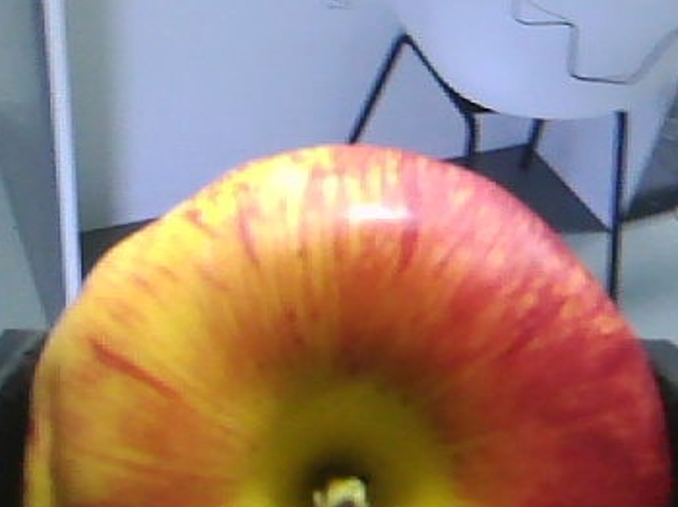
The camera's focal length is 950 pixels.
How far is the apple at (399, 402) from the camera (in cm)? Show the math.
Real size ≈ 6.7 cm
Endpoints: (33, 402), (661, 402)
Size in pixels = 661 - 33 = 628 px
Depth = focal length × real size / size in pixels = 950 × 6.7 / 628 = 10.1 cm
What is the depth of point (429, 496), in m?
0.098
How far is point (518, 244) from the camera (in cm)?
10.3
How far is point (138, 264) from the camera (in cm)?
10.3
